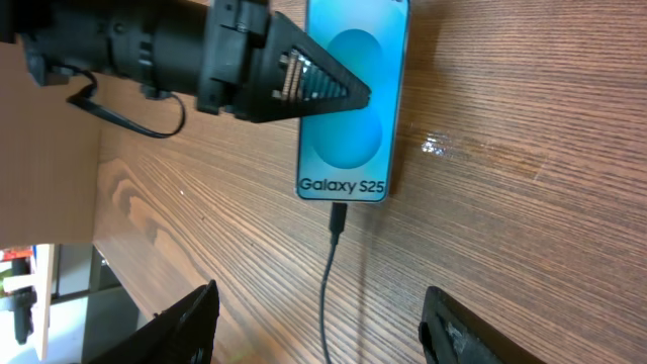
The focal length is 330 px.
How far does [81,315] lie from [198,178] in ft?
9.457

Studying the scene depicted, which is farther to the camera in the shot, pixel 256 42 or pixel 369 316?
pixel 369 316

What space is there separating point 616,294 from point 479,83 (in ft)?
0.460

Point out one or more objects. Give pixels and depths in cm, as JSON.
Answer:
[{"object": "small glare", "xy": [435, 144], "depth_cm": 23.3}, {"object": "phone", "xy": [354, 152], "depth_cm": 22.4}]

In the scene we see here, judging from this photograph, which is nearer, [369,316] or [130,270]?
[369,316]

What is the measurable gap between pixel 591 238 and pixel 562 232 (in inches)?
0.51

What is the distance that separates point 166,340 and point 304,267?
259 millimetres

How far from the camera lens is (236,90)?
18.3 cm

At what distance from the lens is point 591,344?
0.177m

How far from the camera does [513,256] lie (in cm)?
20.1

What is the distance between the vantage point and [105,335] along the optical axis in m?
2.725

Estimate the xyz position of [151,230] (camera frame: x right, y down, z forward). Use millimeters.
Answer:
(-287, 83, 554)

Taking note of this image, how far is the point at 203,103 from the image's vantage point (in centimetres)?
17.1

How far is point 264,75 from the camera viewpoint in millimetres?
183

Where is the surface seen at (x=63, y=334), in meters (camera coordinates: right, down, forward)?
(-1.958, 1.167, 2.471)

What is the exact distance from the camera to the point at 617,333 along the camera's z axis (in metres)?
0.170

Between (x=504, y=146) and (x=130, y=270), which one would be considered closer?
(x=504, y=146)

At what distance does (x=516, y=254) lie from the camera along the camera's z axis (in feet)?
0.656
